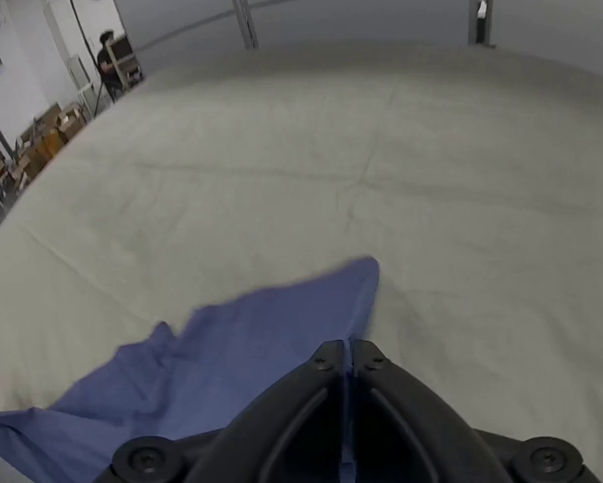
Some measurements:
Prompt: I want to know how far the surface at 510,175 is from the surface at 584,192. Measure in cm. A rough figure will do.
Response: 10 centimeters.

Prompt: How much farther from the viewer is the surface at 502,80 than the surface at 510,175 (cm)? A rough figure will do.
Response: 12 centimeters.

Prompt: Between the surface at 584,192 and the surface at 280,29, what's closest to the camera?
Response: The surface at 584,192.

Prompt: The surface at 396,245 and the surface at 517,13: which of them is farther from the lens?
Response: The surface at 517,13.

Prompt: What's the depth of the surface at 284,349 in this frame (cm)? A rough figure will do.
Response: 19 centimeters.

